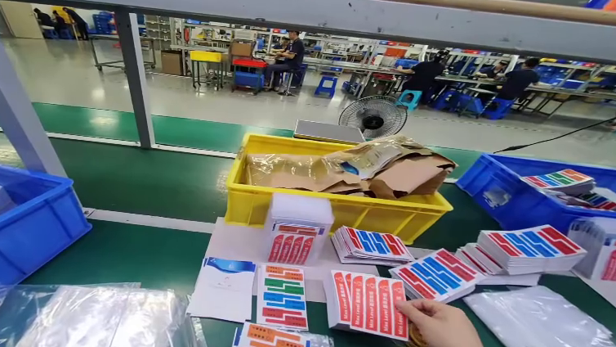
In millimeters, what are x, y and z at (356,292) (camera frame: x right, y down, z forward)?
(73, 252, 433)

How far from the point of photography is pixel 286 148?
2.540ft

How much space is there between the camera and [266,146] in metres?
0.763

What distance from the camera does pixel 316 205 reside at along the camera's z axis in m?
0.512

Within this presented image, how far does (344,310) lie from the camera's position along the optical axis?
409mm

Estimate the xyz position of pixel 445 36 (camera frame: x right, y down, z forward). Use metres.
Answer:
(0.160, -0.219, 0.362)

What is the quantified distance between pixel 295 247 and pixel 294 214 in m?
0.092

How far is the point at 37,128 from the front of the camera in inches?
13.79

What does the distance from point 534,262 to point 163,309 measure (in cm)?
72.1

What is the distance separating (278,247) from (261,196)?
14.3 centimetres

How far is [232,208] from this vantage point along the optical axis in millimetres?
560

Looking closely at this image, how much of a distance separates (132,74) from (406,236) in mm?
945

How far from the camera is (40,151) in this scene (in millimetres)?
367

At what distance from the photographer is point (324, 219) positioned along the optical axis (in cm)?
49.3

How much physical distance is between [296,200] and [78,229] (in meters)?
0.450

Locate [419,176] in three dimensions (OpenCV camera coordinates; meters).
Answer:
(0.216, 0.009, 0.584)

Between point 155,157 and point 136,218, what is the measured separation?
0.391 metres

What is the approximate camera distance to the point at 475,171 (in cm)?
104.3
